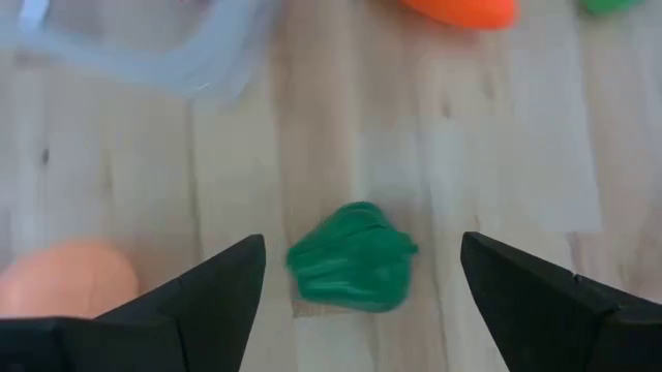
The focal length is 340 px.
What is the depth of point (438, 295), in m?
0.179
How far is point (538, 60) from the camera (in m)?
0.189
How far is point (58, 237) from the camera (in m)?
0.172
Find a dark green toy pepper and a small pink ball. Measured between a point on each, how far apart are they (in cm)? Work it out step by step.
Dark green toy pepper: at (350, 258), depth ~ 13.7 cm
Small pink ball: at (72, 280), depth ~ 13.3 cm
Gap in the image plane ~ 11.2 cm
Depth gap = 13.7 - 13.3 = 0.4 cm
Straight-line distance = sqrt(gap in the image plane**2 + depth gap**2) = sqrt(11.2**2 + 0.4**2) = 11.2 cm
